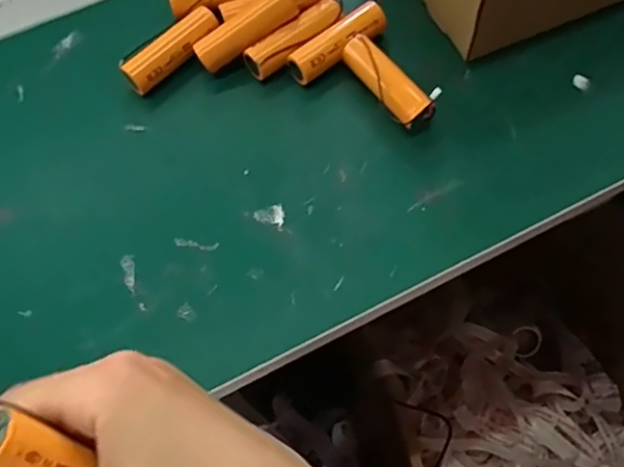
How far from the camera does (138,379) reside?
18.4 cm

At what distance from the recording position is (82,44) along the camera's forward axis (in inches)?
16.46

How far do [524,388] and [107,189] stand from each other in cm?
69.6

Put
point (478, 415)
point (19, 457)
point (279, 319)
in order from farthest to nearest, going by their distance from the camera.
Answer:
point (478, 415), point (279, 319), point (19, 457)

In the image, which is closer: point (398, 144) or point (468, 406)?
point (398, 144)

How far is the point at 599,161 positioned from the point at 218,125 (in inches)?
9.52

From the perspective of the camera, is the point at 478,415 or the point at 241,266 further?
the point at 478,415

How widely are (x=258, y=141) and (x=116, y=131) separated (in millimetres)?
93

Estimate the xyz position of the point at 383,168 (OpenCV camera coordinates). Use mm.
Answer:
(45, -40, 365)

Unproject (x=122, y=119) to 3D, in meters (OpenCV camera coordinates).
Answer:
(-0.124, -0.074, 0.388)

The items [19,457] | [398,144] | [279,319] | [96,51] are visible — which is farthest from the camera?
[96,51]

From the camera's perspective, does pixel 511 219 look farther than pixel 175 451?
Yes

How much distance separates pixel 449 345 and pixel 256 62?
0.559 meters

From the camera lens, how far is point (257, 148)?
0.376 meters

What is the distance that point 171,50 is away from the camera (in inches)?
15.42

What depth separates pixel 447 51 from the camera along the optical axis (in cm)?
40.0

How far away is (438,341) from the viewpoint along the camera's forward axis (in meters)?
0.812

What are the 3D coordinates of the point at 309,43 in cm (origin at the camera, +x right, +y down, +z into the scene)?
(-0.2, -12.3, 38.3)

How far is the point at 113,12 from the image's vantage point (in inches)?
16.81

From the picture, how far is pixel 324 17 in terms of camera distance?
0.395 meters

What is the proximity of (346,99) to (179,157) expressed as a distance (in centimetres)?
11.5

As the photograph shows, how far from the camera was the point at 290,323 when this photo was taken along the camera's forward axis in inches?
12.83

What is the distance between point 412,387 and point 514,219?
1.694ft
